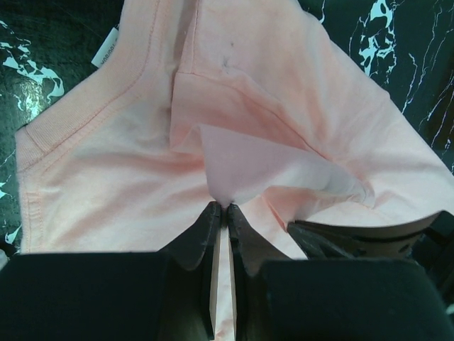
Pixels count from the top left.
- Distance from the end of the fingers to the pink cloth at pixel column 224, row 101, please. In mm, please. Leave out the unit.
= 93
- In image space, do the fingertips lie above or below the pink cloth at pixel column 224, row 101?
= below
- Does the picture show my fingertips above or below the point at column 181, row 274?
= above
